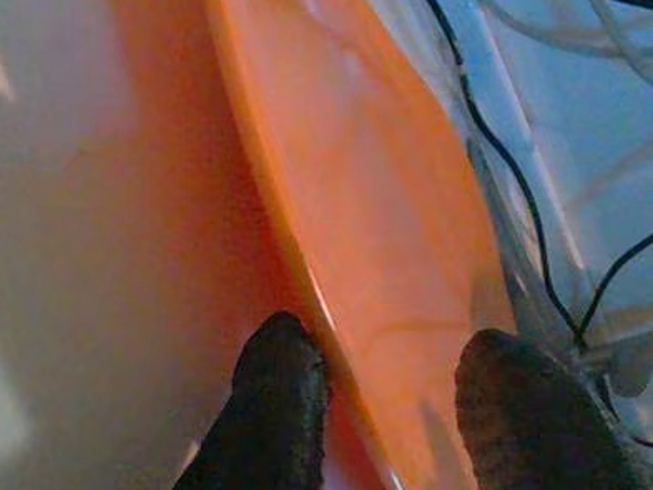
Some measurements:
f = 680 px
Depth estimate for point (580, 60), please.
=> 485 millimetres
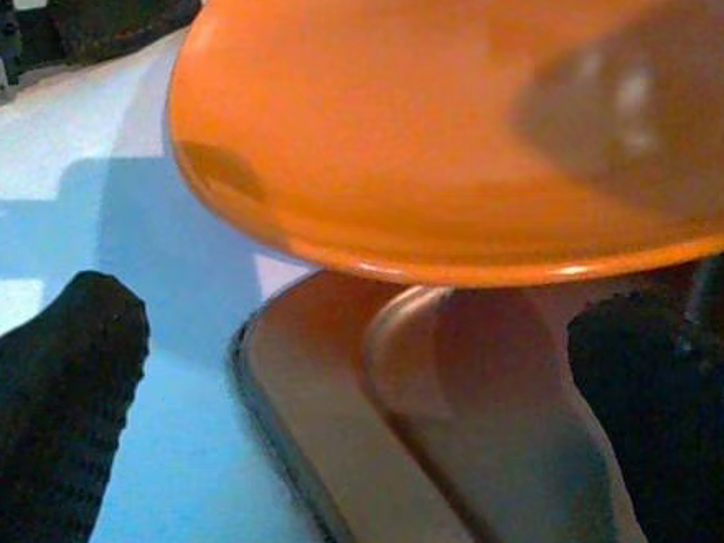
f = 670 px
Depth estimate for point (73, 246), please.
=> 195 millimetres
